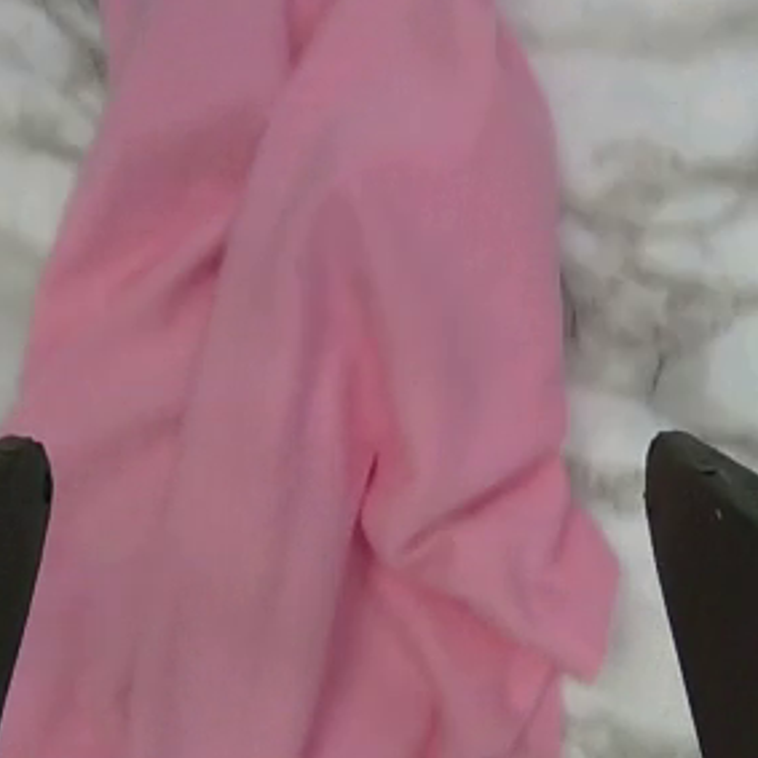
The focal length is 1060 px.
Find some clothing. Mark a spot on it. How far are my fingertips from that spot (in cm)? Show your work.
Where the fingertips would meet: pixel (342, 461), depth ≈ 14.9 cm
Clothing: pixel (328, 582), depth ≈ 31.9 cm
Forward = object depth − fingertip depth = 31.9 − 14.9 = 17.0 cm
Right of the fingertips ≈ -1.1 cm
Down from the fingertips ≈ 5.9 cm
Total distance = √(forward² + right² + down²) = √(17.0² + (-1.1)² + 5.9²) = 18.0 cm
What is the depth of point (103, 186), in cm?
35.1
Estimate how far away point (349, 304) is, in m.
0.319
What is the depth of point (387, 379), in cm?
31.5
